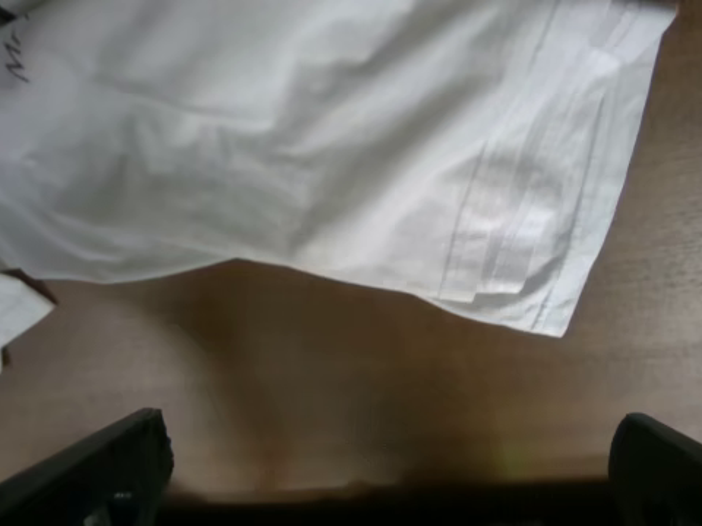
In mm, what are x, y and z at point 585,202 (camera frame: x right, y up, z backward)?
(125, 32, -242)

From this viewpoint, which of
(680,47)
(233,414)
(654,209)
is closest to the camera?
(680,47)

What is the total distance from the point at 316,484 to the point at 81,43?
353 millimetres

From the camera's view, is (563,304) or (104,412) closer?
(563,304)

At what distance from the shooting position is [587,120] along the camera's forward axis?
223 millimetres

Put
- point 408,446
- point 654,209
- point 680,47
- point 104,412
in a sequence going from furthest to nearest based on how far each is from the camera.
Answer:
point 104,412
point 408,446
point 654,209
point 680,47

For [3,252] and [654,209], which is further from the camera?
[3,252]

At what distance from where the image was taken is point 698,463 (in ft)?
0.217

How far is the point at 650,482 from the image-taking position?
78 mm

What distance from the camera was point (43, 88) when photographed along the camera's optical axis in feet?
0.947

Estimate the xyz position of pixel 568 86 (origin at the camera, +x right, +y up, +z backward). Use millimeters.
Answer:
(105, 85, -219)

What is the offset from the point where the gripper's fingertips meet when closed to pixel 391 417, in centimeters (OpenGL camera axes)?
(2.2, -7.8, -24.9)

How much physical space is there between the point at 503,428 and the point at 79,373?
33.6cm

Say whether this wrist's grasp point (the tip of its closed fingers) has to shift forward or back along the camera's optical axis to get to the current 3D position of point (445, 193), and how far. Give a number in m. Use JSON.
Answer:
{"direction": "forward", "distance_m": 0.164}

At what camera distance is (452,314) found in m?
0.293

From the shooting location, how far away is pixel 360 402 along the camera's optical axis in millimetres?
345

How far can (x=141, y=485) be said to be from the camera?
0.289 ft

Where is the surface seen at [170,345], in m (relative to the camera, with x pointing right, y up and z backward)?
(-0.132, -0.061, -0.362)

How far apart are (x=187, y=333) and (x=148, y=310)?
1.27 inches

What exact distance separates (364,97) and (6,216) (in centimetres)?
26.6

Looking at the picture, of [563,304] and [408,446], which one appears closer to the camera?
[563,304]

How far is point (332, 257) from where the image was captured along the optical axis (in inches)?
11.62

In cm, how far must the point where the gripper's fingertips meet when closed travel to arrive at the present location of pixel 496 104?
18.9

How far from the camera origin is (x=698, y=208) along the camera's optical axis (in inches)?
9.00

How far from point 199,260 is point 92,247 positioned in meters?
0.079

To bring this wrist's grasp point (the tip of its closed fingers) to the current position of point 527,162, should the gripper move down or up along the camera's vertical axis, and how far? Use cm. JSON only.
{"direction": "up", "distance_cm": 8.7}

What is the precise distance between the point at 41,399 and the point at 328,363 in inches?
10.68
